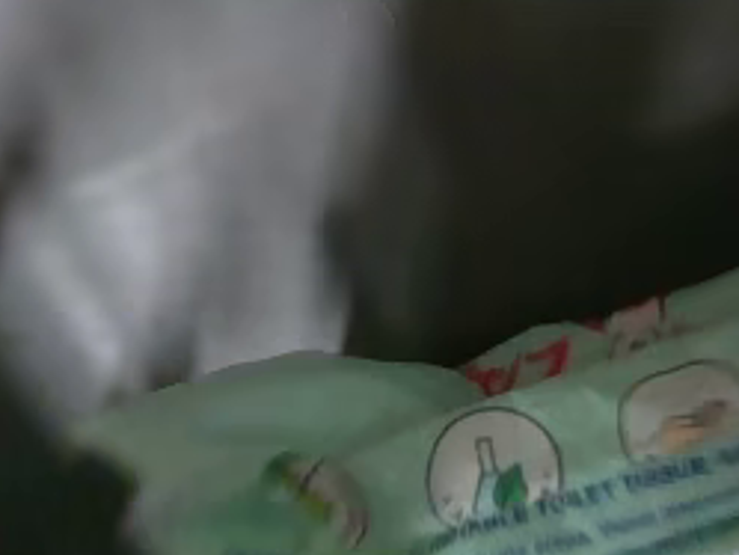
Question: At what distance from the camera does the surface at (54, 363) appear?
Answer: 140 millimeters.

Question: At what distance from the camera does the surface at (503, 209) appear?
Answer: 118 millimeters.

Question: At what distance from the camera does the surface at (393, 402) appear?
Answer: 105 millimeters.

